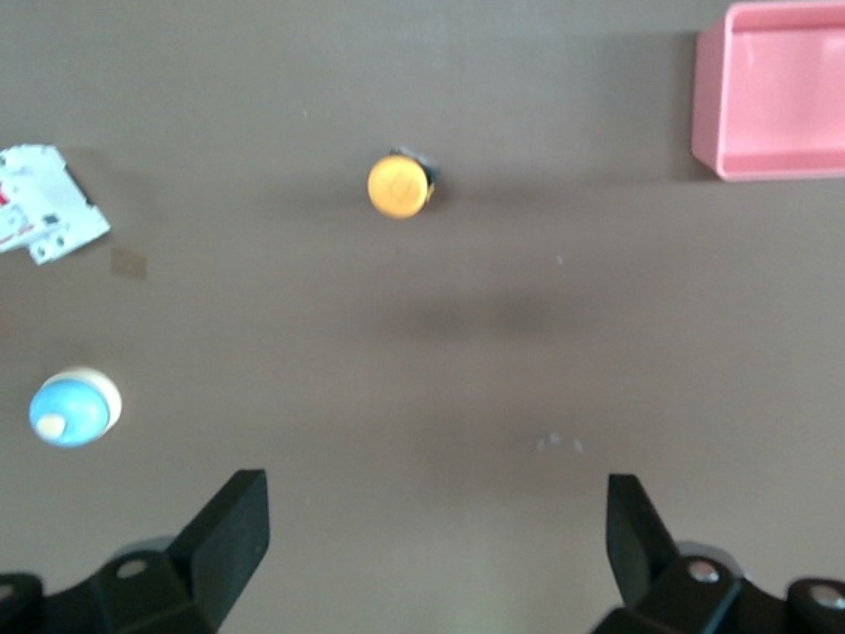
State whether the yellow button near [399, 185] appears left or right of the gripper.
=> left
How far forward is the yellow button near [399, 185], measured from the fingertips along where the gripper points?
=> 227 mm
what sideways move puts the gripper in line with the pink box near [824, 88]?
=> right: 275 mm
How much up-down offset separates the yellow button near [399, 185] from the TCP's approach line in the tool frame?
=> up: 95 mm
Along the gripper's pointing direction, how far is the fingertip plane from the pink box near [824, 88]?
=> 291 mm
